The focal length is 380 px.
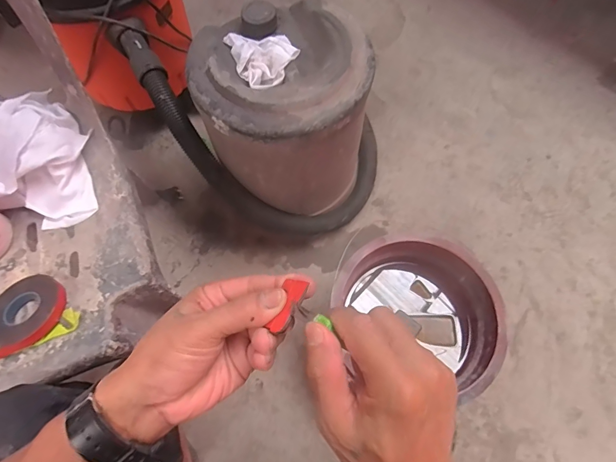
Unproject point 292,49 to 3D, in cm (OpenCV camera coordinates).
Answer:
(-2.3, -27.8, 58.3)

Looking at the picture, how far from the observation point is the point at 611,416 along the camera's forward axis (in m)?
0.723

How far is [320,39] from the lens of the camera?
61.4 centimetres

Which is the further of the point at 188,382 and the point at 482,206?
the point at 482,206

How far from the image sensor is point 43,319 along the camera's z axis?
403 millimetres

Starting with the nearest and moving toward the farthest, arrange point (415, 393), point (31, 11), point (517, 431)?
point (415, 393), point (31, 11), point (517, 431)

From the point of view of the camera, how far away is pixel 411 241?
658 millimetres

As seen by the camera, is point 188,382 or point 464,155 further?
point 464,155

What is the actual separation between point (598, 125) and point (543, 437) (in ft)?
2.610

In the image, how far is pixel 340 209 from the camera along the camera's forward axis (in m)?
0.838

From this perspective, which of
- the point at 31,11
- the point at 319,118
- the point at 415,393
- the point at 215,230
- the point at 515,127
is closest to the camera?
the point at 415,393

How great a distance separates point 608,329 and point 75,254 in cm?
98.1

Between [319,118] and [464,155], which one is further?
[464,155]

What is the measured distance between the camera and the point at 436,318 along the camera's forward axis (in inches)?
26.67

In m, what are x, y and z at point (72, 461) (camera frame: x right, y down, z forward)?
(-0.154, 0.151, 0.249)

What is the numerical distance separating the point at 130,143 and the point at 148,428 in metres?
0.829

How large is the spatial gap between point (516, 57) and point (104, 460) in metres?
1.270

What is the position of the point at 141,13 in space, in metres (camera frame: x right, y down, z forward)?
(-0.302, -0.394, 0.689)

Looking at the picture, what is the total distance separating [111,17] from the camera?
2.154 ft

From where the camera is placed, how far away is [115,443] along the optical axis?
0.249 metres

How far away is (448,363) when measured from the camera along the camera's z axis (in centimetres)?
67.1

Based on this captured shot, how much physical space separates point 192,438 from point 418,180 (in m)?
0.745

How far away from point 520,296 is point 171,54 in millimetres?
888
